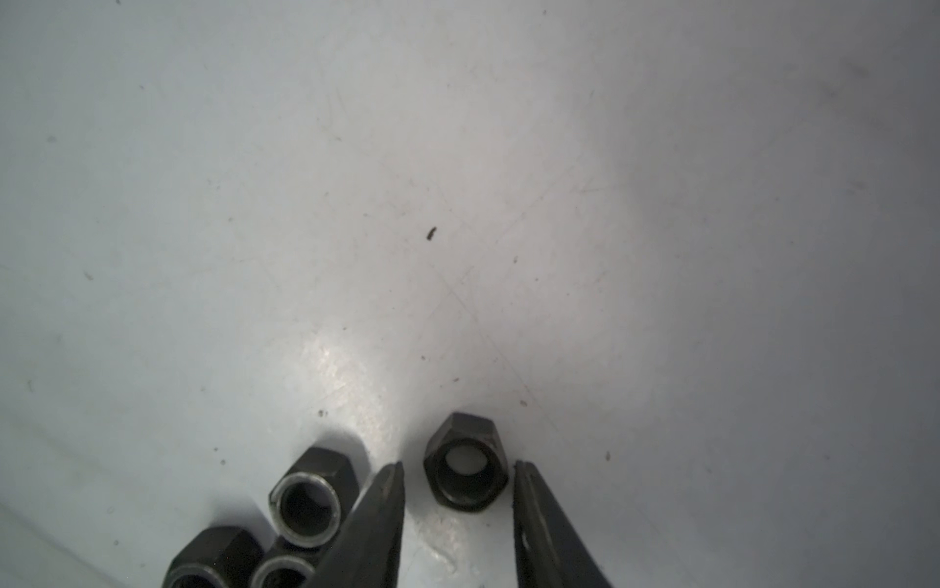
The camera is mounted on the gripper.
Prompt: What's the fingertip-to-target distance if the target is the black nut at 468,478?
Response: 0.3cm.

